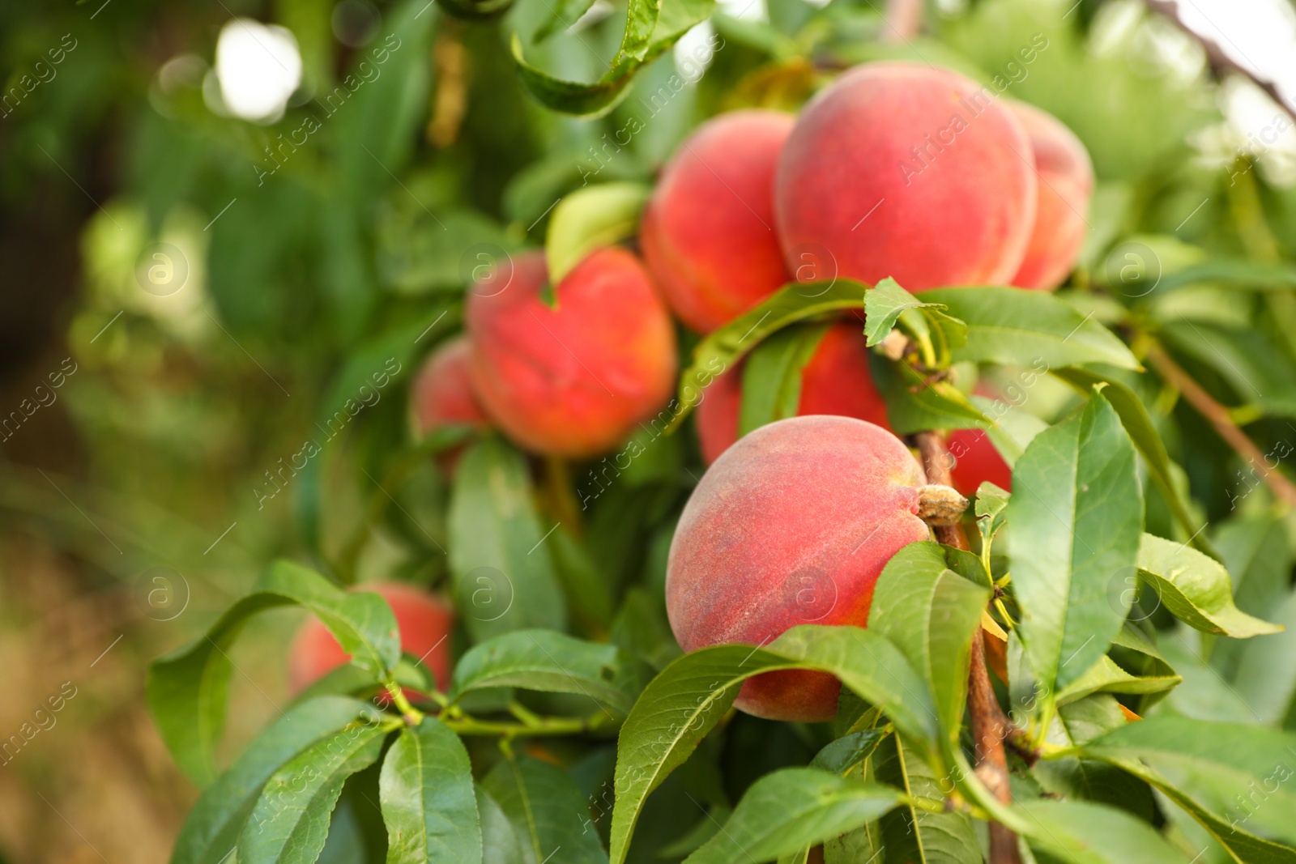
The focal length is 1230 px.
The green leaf at x=1075, y=540 appears at a camera distance of eleven inches.
The scene depth at the peach at x=790, y=546 is eleven inches.
In this image, the depth of the spot at pixel x=873, y=470 is roughly twelve inches.
The camera's distance to the spot at pixel x=938, y=673 comes out to nine inches.
